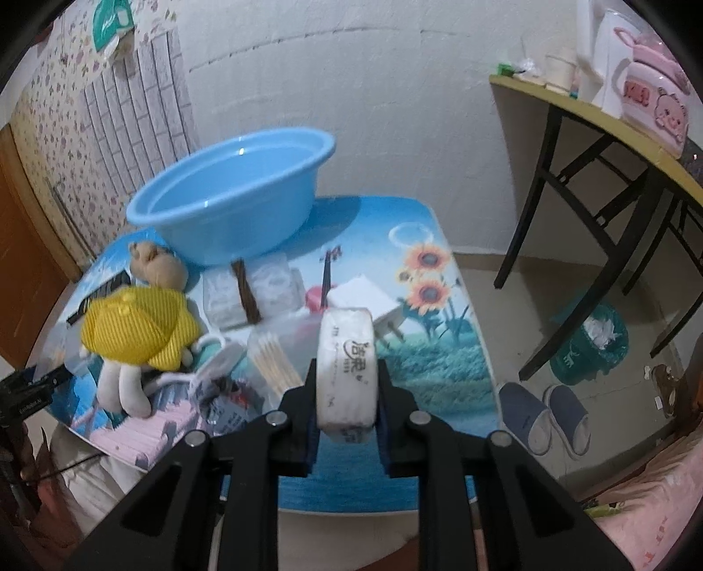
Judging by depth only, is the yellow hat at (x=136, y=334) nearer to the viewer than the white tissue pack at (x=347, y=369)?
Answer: No
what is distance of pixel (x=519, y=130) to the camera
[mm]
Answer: 569 mm
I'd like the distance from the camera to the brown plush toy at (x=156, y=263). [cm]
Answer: 22.3 cm
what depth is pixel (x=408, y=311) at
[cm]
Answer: 21.9 cm
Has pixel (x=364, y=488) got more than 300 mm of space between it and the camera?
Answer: No
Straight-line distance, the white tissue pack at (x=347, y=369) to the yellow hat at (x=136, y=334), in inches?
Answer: 6.7 in
